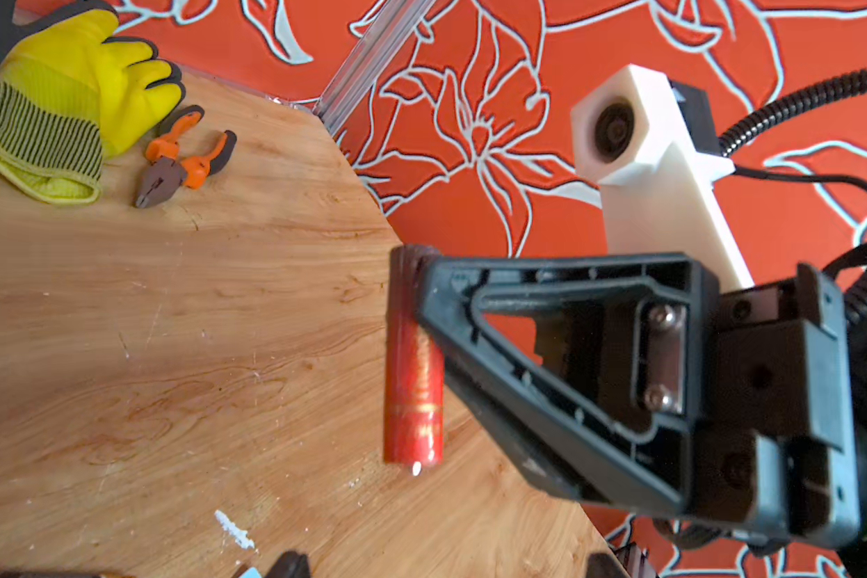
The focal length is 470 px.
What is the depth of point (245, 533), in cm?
26.7
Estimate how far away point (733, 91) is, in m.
0.53
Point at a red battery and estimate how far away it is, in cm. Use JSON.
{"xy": [412, 405], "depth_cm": 11.4}
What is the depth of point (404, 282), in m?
0.12
